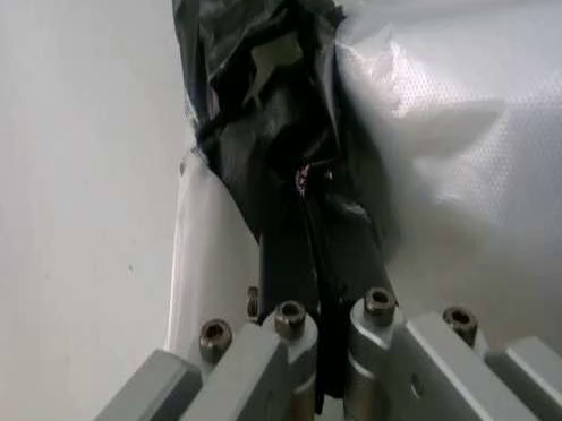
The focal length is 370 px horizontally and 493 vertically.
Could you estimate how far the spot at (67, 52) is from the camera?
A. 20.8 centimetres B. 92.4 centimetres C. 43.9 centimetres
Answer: A
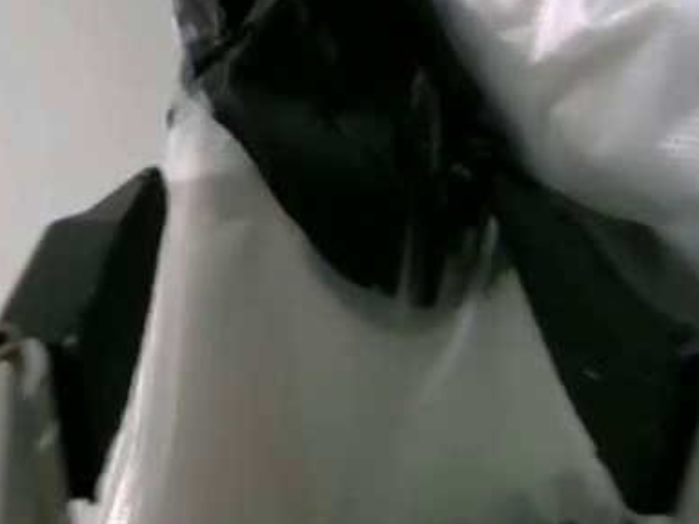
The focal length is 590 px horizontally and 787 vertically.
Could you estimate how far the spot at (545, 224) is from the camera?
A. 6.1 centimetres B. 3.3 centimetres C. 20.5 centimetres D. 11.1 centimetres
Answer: D
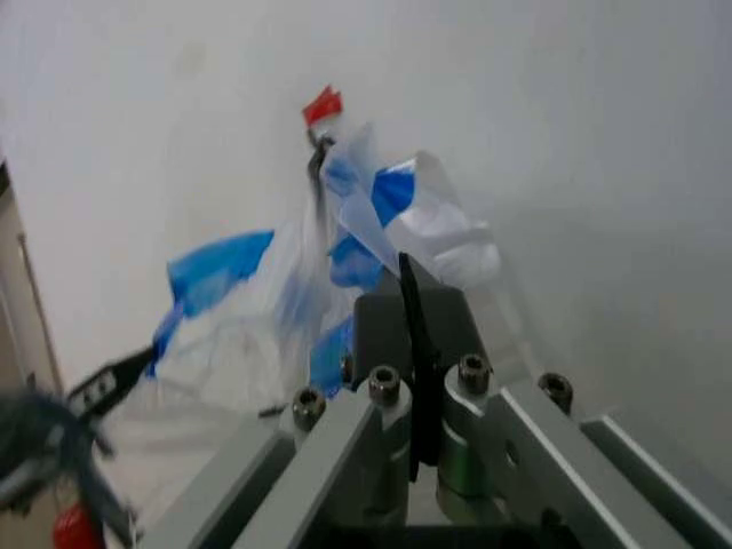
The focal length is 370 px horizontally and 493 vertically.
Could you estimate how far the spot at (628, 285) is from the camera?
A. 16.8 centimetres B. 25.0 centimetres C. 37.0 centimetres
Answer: C
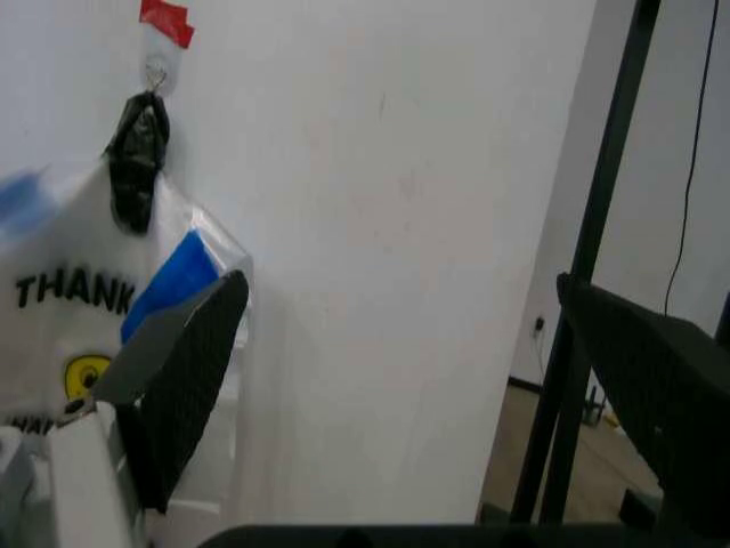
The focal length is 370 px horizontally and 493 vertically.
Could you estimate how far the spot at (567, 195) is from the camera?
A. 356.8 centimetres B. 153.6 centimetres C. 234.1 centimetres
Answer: C
